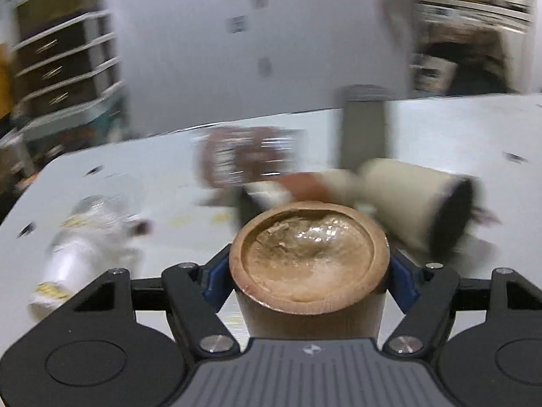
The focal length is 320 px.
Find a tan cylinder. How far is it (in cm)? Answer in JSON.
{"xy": [353, 310], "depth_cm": 10.4}
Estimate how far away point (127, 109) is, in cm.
108.1
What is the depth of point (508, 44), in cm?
178.8
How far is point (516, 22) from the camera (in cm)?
164.6
